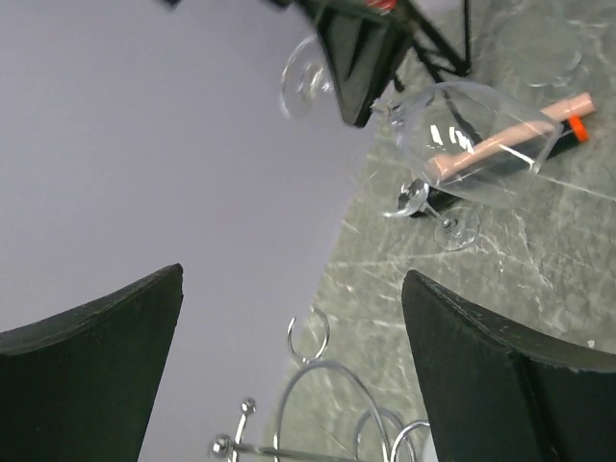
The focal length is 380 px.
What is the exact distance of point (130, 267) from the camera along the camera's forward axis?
0.567m

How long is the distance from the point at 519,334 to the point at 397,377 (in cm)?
46.8

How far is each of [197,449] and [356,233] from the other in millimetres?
466

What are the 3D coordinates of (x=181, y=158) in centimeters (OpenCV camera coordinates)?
(-19.9, -11.9, 59.7)

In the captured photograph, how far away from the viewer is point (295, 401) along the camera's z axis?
0.648 m

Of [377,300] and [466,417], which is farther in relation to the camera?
[377,300]

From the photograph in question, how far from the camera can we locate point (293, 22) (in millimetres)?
684

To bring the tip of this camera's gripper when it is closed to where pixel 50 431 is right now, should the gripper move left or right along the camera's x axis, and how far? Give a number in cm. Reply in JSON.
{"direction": "left", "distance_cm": 4.6}

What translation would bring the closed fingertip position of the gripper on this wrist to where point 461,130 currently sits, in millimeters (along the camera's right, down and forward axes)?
(109, -86, 100)

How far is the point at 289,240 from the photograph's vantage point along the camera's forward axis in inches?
27.69

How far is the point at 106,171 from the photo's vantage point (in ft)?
1.779

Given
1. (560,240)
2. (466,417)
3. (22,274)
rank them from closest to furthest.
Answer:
(466,417), (560,240), (22,274)

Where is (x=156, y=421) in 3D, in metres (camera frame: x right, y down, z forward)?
(-0.242, 0.302, 0.600)

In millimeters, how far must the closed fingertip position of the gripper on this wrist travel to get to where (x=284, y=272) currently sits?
556

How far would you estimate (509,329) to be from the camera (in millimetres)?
89

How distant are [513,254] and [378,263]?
218 millimetres

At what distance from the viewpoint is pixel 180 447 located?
62.1 cm

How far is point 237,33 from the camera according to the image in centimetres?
63.2

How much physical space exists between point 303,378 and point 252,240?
0.258 m

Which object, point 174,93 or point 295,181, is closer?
point 174,93

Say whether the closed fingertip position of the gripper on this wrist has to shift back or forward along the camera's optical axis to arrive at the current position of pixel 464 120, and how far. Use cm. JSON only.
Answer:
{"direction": "forward", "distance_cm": 9.7}

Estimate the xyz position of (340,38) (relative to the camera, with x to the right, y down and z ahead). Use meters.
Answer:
(0.026, -0.151, 0.289)

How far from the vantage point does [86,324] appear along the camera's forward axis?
0.291ft

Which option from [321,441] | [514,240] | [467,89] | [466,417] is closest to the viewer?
[466,417]

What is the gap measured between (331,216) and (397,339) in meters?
0.290

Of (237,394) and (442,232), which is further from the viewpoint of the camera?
(237,394)

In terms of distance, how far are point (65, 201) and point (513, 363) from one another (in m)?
0.587
